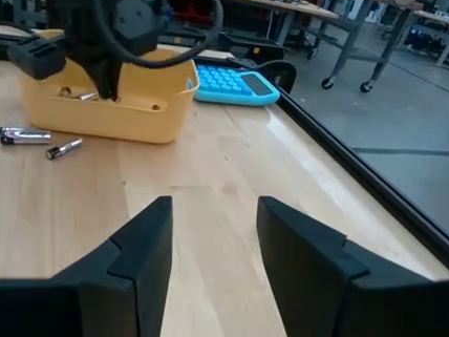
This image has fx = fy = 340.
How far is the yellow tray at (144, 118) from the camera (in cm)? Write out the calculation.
Physical size ≈ 18.2 cm
Edges: (23, 99), (191, 102)
Apparent size = √((191 - 23)² + (102 - 99)²) = 168 px
Depth = focal length · physical size / apparent size = 340 · 18.2 / 168 = 36.8 cm
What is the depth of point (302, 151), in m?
0.476
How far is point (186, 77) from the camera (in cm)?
48.6
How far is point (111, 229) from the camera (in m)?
0.288
